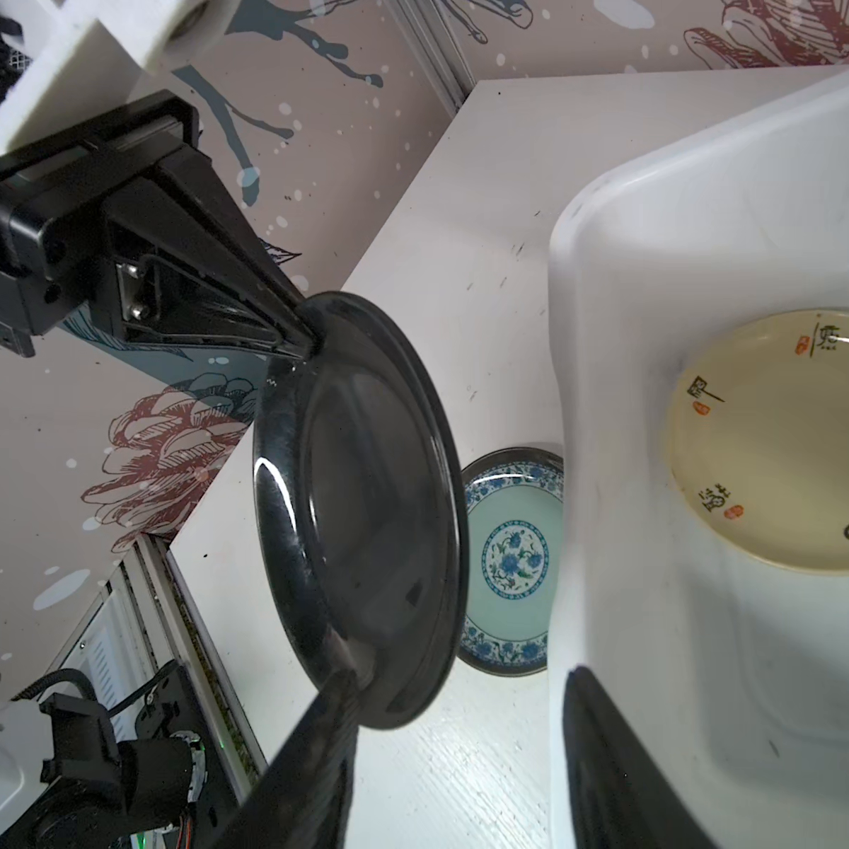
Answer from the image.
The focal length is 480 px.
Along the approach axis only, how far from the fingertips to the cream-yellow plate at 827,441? roughly 180 millimeters
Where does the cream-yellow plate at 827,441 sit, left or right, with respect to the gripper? right
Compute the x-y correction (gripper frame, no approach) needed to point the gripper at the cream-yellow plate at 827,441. right 219 millimeters and down 50 millimeters
